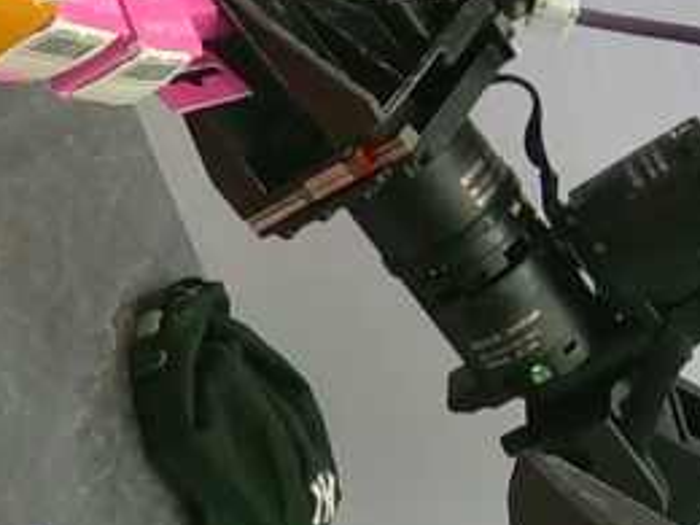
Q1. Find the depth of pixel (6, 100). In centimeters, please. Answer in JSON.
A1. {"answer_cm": 64.8}

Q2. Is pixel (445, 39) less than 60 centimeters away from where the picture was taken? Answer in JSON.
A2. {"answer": true}

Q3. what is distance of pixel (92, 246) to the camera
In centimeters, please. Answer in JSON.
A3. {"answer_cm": 68.0}

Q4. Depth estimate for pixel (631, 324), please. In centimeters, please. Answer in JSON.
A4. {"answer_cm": 39.5}

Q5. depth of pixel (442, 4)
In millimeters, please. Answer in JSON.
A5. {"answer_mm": 389}

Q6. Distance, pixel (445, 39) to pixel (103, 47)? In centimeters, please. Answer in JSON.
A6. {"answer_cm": 13.8}

